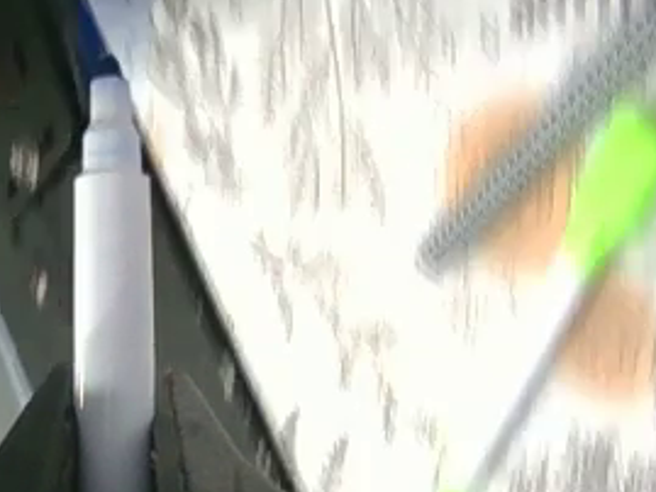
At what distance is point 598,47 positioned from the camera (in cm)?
24.2

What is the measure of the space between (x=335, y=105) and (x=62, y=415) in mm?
190

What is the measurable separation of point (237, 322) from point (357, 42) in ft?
0.32

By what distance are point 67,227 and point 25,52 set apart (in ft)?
0.22

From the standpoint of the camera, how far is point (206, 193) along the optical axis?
337 millimetres

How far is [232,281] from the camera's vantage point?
1.090 ft

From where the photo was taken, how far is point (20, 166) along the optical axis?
40.2 centimetres

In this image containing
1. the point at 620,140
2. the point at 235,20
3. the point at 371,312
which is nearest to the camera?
the point at 620,140

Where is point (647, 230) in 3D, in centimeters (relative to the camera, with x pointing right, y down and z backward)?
(6.6, -0.3, -23.9)

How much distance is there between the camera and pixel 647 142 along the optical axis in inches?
8.87

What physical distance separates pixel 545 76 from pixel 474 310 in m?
0.06

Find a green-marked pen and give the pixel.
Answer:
(601, 183)

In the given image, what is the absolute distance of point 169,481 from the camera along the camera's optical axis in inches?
3.91

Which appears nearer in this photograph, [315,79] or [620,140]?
[620,140]

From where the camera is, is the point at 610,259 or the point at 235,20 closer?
the point at 610,259

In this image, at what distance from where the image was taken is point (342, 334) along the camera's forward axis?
303mm

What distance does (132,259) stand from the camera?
0.13 meters

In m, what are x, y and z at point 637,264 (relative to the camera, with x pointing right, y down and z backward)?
(0.064, 0.004, -0.242)
